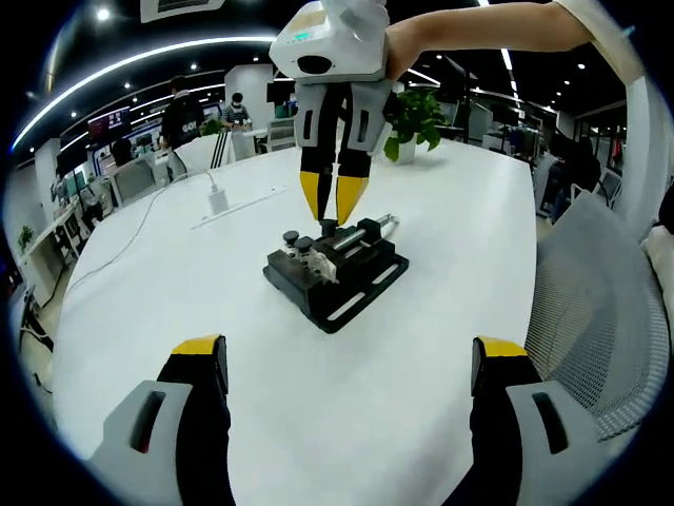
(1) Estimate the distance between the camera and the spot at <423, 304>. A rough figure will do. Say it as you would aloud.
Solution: nine inches
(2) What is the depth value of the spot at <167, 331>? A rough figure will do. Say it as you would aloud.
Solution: seven inches
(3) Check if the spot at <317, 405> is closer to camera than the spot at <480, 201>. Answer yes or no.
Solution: yes
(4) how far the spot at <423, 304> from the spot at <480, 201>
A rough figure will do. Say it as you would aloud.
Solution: sixteen inches
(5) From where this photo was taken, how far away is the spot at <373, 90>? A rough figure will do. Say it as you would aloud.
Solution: five inches
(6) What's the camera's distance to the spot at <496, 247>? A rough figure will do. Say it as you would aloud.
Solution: thirteen inches
